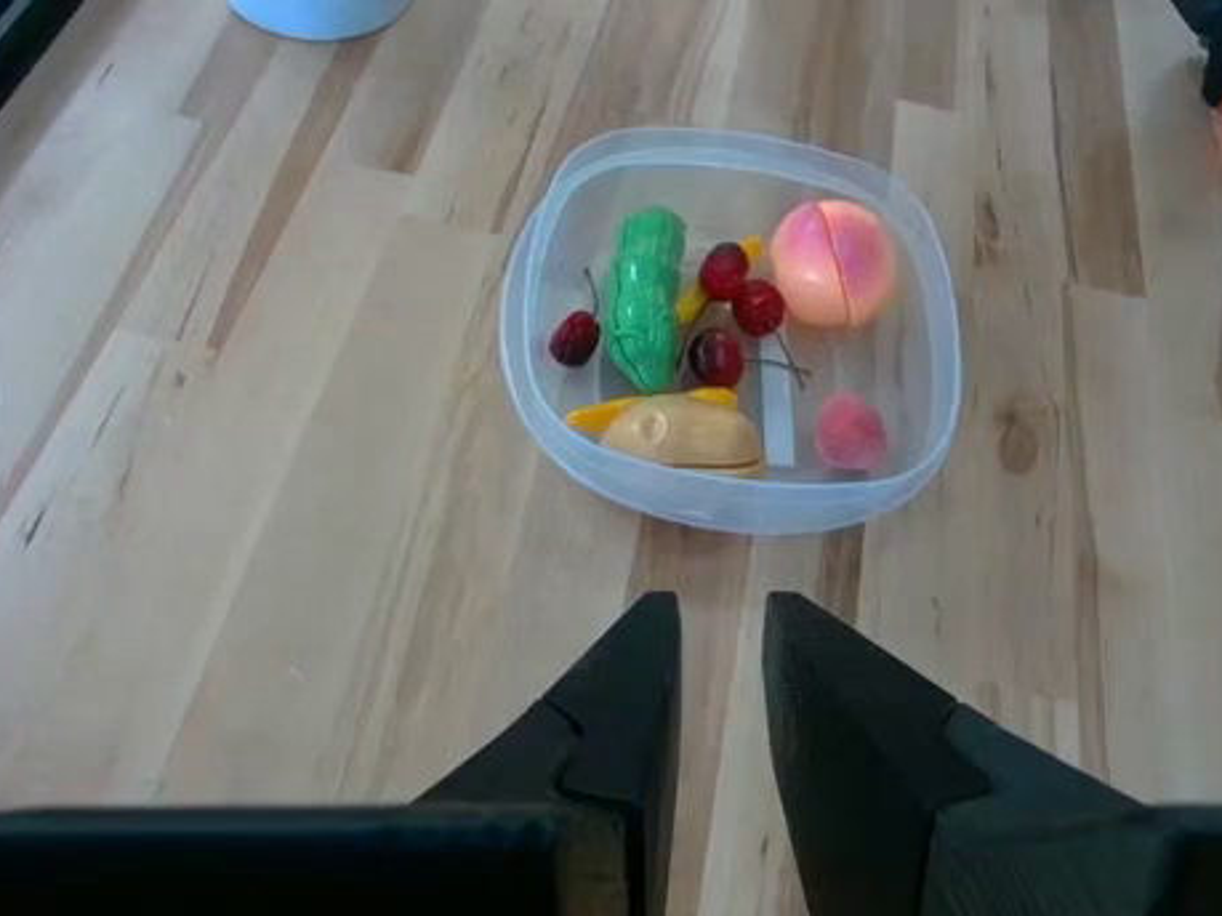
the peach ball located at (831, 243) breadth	0.049 metres
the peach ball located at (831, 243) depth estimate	0.341 metres
